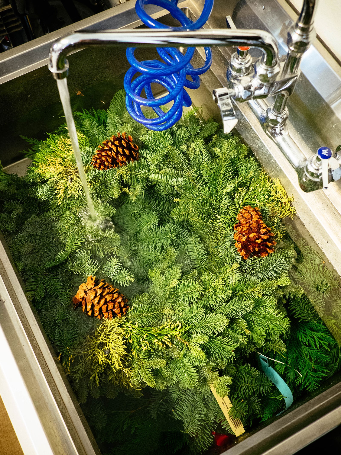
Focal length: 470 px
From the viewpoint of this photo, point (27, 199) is 81 centimeters away.
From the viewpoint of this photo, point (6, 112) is 85 centimeters away.
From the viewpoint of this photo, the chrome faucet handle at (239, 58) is 64 centimeters away.
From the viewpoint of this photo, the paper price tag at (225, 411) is 69 centimeters away.
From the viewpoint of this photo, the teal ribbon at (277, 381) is 72 centimeters away.
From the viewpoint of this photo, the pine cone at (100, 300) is 71 centimeters away.
